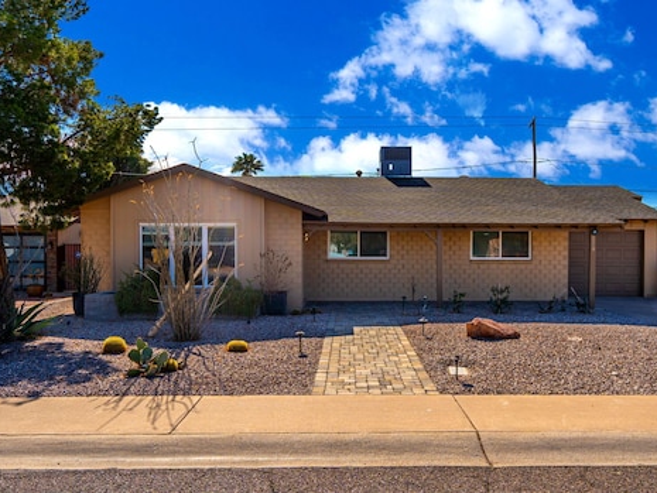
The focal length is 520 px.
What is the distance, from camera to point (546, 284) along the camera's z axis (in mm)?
15069

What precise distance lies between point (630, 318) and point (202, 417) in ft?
34.5

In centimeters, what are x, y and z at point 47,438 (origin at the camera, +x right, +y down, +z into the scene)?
(-257, 176, 495)

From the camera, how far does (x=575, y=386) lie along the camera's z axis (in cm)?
633

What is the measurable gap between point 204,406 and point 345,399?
61.6 inches

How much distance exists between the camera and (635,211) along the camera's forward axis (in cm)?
1628

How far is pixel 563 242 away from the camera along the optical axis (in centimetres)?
1500

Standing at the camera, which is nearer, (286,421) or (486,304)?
(286,421)

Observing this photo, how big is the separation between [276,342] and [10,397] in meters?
3.96

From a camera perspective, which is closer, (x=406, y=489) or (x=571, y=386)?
(x=406, y=489)

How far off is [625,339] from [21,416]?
29.8 ft

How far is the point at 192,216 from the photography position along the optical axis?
11.0 metres

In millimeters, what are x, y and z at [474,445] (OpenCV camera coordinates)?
(1306, 1785, 4617)

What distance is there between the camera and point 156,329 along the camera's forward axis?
894 cm

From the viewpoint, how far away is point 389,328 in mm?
10595

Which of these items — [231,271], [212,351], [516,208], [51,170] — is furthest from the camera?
[516,208]

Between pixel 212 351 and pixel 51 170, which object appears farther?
pixel 51 170

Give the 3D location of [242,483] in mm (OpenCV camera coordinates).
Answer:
(-655, 1818, 4047)

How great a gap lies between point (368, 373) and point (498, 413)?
2.15m

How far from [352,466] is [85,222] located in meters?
11.2

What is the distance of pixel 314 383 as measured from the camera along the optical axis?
6.65 metres

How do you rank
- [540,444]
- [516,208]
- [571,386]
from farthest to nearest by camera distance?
[516,208]
[571,386]
[540,444]

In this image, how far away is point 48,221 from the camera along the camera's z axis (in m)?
12.8
